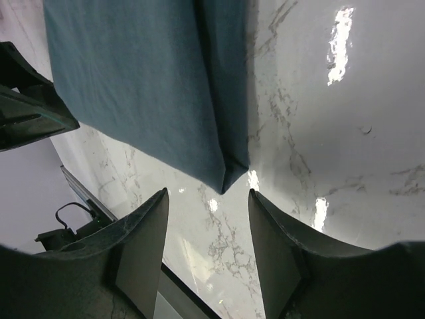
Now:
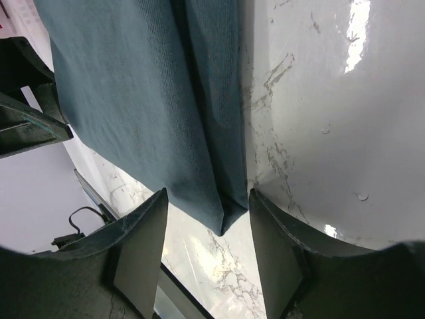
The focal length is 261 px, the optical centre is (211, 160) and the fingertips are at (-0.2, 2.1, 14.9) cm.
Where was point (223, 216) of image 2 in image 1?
[224, 173]
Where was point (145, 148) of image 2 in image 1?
[145, 104]
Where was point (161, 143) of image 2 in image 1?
[164, 93]
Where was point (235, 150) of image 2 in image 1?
[238, 100]
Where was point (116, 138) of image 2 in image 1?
[114, 101]
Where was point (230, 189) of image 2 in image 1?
[232, 144]
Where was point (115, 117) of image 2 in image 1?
[115, 77]
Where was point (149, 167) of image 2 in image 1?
[150, 124]
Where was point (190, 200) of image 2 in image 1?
[191, 155]
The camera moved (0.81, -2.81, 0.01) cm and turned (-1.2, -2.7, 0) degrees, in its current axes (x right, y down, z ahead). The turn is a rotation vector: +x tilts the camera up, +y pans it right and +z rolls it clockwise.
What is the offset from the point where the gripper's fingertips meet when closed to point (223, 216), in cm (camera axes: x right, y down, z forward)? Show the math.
In image 1: (224, 173)
Lens distortion: small
Corrected for the turn = (224, 173) rotated by (1.2, 2.7, 0) degrees = (236, 168)
Shift in y = 168 - 216 = -48 px
Pixels from centre = 168 - 160 = 8 px
Depth = (focal length * move down - pixels from centre * move ahead) / shift = (261 * (-2.81) - 8 * 0.01) / (-48) = (-733.41 - 0.08) / (-48) = -733.49 / (-48) = 15.3 cm
Right of the camera = (x - centre x) * depth / focal length = (223 - 211) * 15.3 / 261 = 0.7 cm
Down from the camera = (y - centre y) * depth / focal length = (216 - 160) * 15.3 / 261 = 3.3 cm
From the fingertips = (right, down, depth) - fingertips = (0.7, 3.3, 15.3) - (-0.2, 2.1, 14.9) = (0.9, 1.2, 0.4) cm
Between the fingers? maybe
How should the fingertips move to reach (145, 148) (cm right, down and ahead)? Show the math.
In image 1: (145, 104)
Lens distortion: small
Corrected for the turn = (145, 104) rotated by (1.2, 2.7, 0) degrees = (158, 99)
Shift in y = 99 - 148 = -49 px
Pixels from centre = 99 - 160 = -61 px
Depth = (focal length * move down - pixels from centre * move ahead) / shift = (261 * (-2.81) - (-61) * 0.01) / (-49) = (-733.41 - (-0.61)) / (-49) = -732.8 / (-49) = 15.0 cm
Right of the camera = (x - centre x) * depth / focal length = (145 - 211) * 15.0 / 261 = -3.8 cm
Down from the camera = (y - centre y) * depth / focal length = (148 - 160) * 15.0 / 261 = -0.7 cm
From the fingertips = (right, down, depth) - fingertips = (-3.8, -0.7, 15.0) - (-0.2, 2.1, 14.9) = (-3.6, -2.8, 0.1) cm
Between the fingers? no
